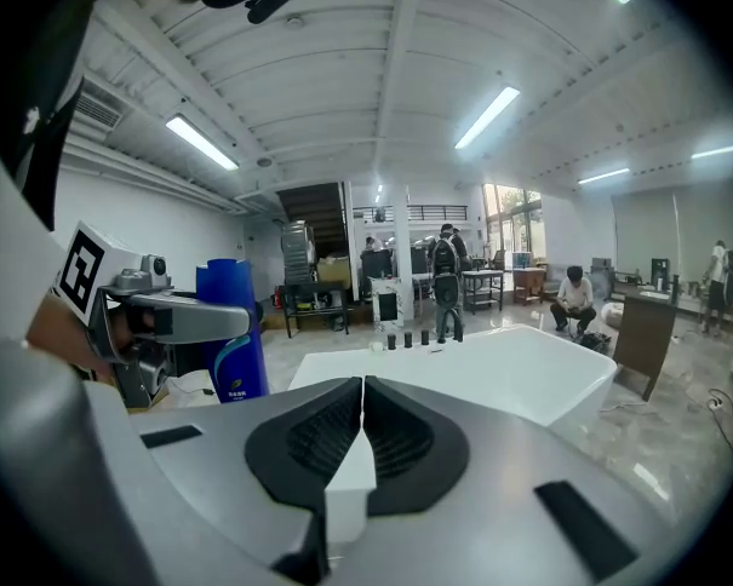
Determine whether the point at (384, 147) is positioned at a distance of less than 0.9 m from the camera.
no
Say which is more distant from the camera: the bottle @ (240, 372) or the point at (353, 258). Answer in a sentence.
Depth comparison of the bottle @ (240, 372) and the point at (353, 258): the farther is the point at (353, 258).
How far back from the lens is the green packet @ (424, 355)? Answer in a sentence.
I'd need a view that shows the green packet, and this one doesn't.
